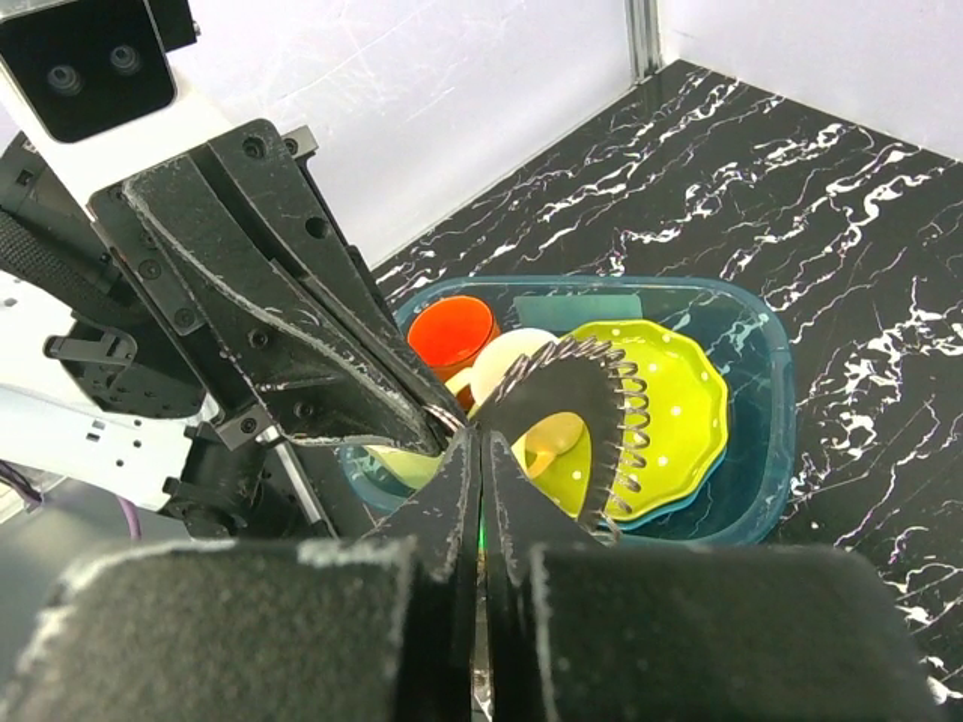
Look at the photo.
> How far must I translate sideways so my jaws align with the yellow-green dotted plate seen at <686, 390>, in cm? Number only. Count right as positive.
17.6
